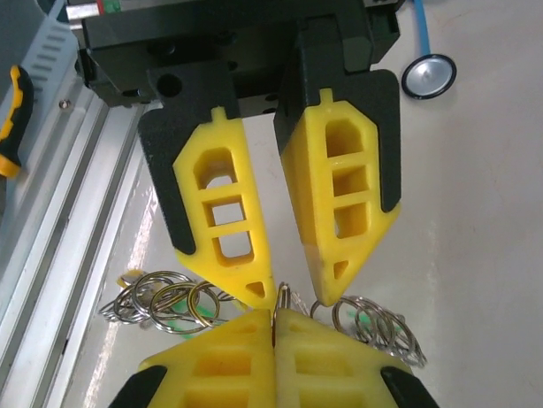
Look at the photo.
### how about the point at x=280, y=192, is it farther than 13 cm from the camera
Yes.

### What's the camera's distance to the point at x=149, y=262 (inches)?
Roughly 10.2 in.

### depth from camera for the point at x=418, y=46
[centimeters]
Roughly 33.8 cm.

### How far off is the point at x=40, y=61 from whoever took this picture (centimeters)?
Roughly 30.1 cm.

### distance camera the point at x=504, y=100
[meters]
Roughly 0.327 m.

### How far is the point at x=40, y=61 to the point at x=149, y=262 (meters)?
Roughly 0.207 m.

